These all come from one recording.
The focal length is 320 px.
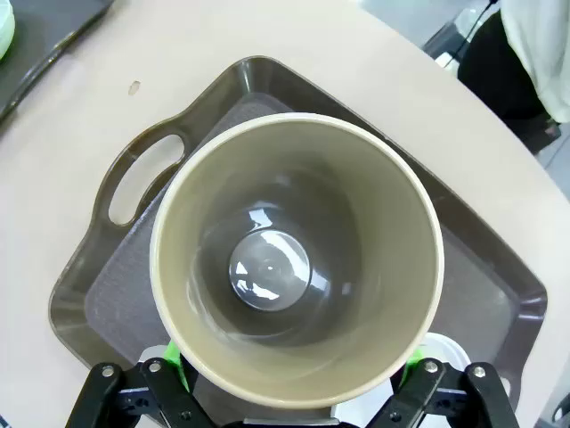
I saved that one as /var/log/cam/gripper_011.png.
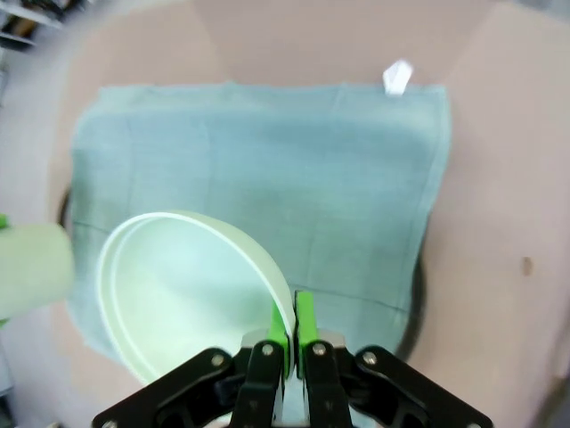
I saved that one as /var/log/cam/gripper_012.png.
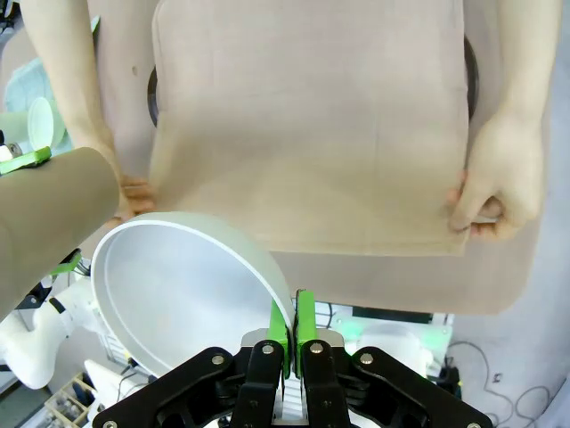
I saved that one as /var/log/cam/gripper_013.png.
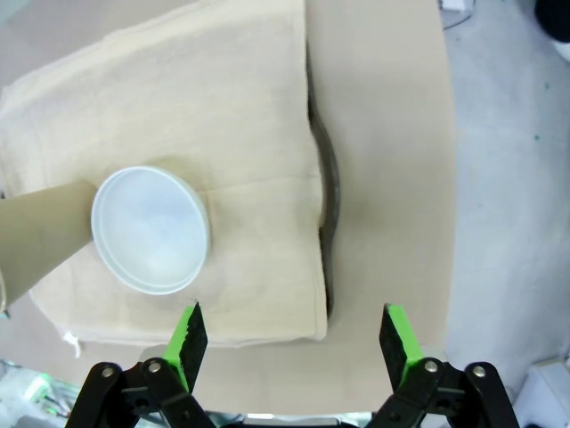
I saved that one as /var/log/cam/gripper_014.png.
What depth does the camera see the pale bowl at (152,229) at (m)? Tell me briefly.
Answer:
About 0.297 m from the camera.
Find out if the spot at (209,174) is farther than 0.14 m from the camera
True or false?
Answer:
true
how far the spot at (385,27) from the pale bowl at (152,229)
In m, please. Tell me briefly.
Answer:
Estimated: 0.285 m.
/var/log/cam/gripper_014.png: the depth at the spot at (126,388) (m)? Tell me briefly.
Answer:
Roughly 0.084 m from the viewpoint.
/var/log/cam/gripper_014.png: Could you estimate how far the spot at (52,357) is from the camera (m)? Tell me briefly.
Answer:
The depth is 0.417 m.
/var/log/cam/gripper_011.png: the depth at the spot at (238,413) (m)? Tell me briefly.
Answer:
It's 0.223 m away.
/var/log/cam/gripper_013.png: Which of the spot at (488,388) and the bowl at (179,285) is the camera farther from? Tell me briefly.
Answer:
The spot at (488,388).
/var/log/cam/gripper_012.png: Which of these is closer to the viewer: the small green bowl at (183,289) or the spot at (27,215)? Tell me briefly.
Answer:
Closer: the small green bowl at (183,289)
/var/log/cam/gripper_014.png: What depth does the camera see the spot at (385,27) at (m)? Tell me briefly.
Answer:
It's about 0.236 m away.
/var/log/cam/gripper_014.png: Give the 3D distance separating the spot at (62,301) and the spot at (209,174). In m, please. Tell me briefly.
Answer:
About 0.275 m, straight-line.
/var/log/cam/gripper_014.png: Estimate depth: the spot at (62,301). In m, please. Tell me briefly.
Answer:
The depth is 0.344 m.
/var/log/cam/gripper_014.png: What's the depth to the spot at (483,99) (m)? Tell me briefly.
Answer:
1.033 m or so.
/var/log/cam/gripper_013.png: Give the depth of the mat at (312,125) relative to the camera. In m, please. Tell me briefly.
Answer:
I'd say 0.362 m.
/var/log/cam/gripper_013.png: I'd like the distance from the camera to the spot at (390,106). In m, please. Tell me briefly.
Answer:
It's about 0.330 m away.
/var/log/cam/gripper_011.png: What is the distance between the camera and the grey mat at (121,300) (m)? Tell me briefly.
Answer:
The grey mat at (121,300) sits about 0.228 m away.
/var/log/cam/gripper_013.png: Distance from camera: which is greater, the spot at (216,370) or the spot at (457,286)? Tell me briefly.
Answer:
The spot at (457,286) is the more distant one.
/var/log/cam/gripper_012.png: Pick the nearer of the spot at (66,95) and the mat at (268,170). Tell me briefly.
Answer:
The mat at (268,170) is nearer the lens.
